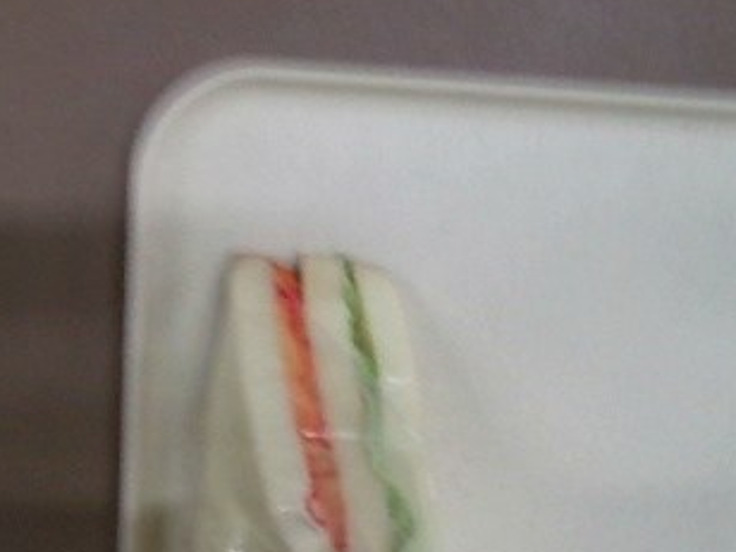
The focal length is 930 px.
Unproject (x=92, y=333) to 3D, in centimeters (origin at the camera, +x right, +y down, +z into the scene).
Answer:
(-8.3, 1.7, 27.1)

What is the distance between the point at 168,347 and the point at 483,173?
0.350ft

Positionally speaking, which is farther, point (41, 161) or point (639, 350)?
point (639, 350)

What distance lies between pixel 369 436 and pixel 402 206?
7.2cm

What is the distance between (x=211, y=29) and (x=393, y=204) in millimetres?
72

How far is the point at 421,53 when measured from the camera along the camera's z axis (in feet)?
0.91

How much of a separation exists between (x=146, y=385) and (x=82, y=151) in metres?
0.07

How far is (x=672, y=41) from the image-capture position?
288 millimetres

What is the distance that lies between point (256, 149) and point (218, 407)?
0.08 m

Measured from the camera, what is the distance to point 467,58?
10.97 inches

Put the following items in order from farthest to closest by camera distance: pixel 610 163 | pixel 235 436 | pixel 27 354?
pixel 610 163, pixel 27 354, pixel 235 436

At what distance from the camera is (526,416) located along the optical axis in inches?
11.54

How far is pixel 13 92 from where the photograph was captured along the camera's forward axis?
0.26 meters

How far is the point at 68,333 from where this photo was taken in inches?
10.61

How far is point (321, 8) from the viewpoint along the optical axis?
0.888 ft

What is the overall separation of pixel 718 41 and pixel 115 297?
19.3 centimetres

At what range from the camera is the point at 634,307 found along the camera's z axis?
0.968 ft

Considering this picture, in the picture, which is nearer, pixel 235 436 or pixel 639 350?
pixel 235 436

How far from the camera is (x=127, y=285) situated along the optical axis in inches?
10.65

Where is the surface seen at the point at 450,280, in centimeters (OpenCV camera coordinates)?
(2.4, 0.2, 28.4)

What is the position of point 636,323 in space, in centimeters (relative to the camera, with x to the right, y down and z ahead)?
(8.2, 1.5, 29.6)

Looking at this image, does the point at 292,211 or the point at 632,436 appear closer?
the point at 292,211

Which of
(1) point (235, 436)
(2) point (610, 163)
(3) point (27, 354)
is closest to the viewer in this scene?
(1) point (235, 436)
